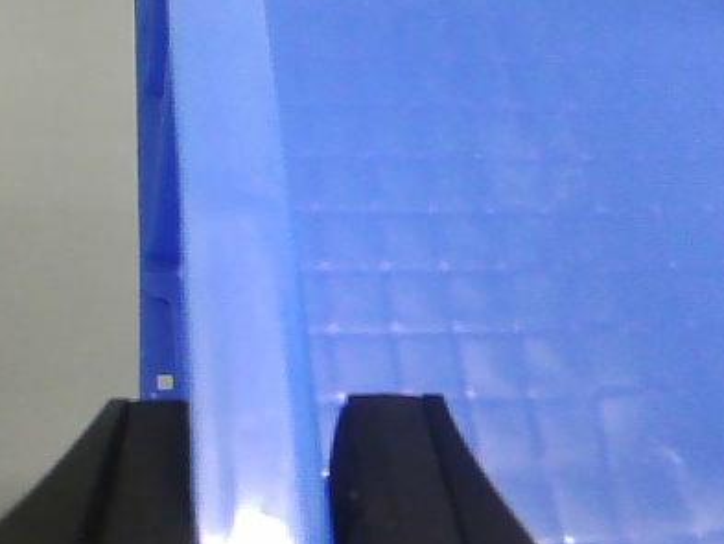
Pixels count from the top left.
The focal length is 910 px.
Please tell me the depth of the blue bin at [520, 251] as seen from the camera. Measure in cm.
32.2
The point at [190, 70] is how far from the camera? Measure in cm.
11.0
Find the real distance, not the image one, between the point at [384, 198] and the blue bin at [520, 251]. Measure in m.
0.050
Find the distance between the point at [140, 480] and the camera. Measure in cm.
9.8
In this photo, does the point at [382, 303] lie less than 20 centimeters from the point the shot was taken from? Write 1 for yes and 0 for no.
0
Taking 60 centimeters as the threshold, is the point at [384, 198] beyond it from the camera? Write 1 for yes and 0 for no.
0
